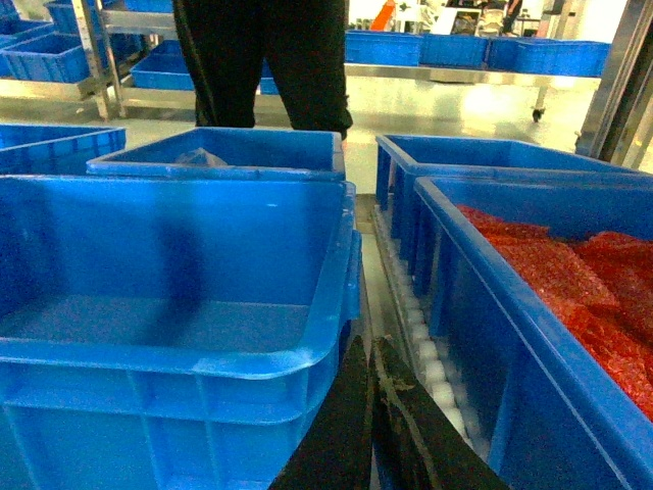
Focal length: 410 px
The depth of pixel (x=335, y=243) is 28.2 cm.
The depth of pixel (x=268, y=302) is 51.6 cm.
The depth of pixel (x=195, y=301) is 52.3 cm.
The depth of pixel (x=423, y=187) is 49.9 cm.
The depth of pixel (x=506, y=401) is 26.8 cm.
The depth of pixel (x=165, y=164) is 55.4 cm.
